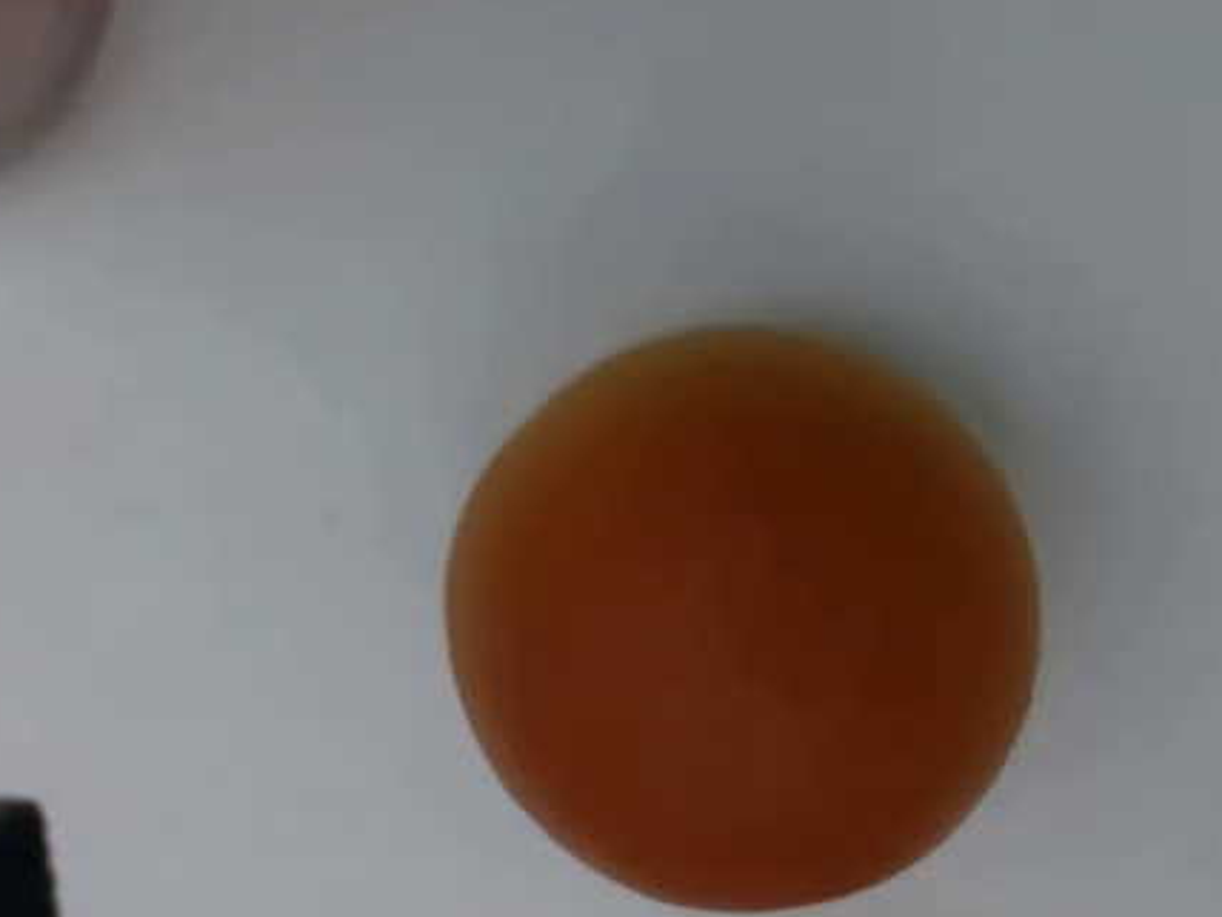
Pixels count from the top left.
Could you tell me the width of the red-orange fruit in cm? Just the number. 6.8
Give me the range from the camera to the red-orange fruit. Use cm. Just the number. 18.8
